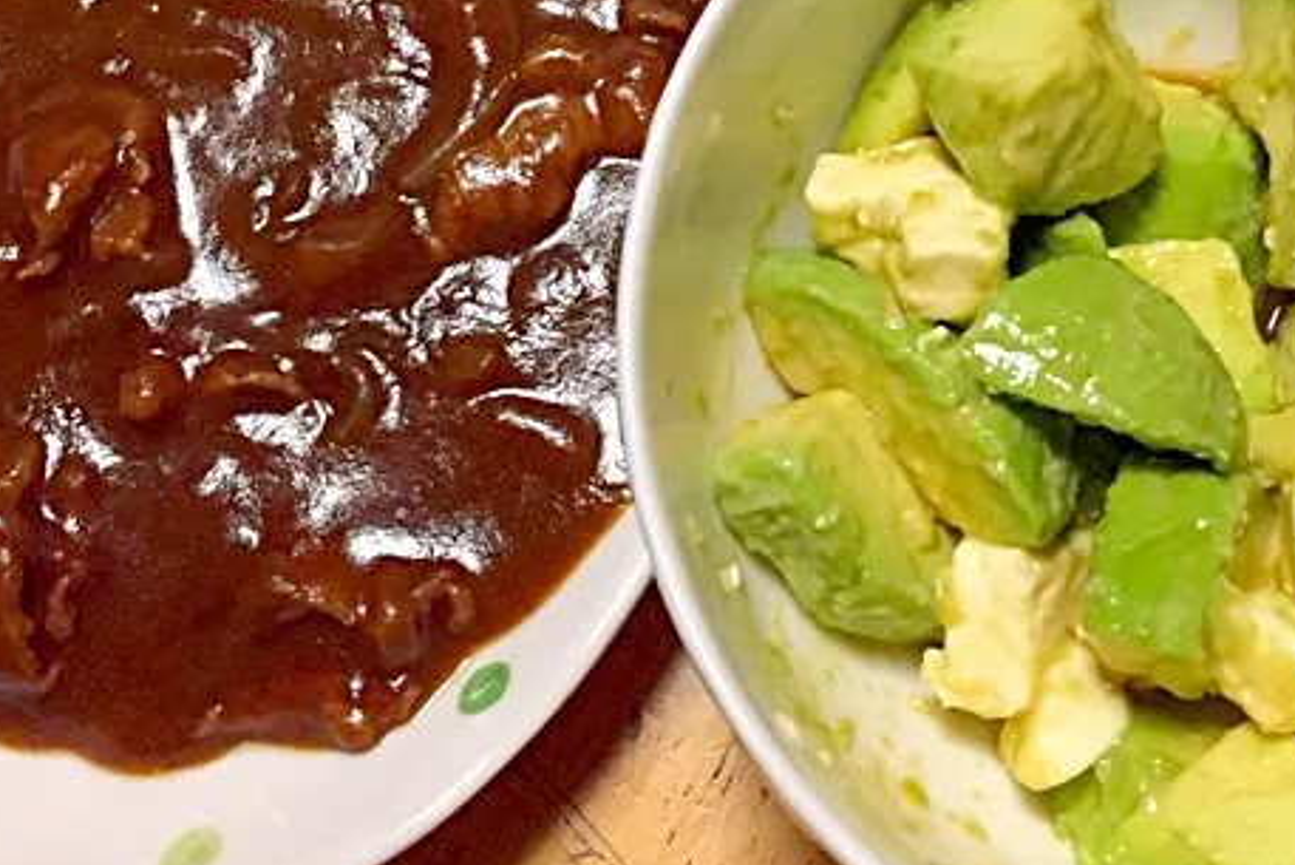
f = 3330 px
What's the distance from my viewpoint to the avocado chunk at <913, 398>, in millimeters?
I'd say 374 mm.
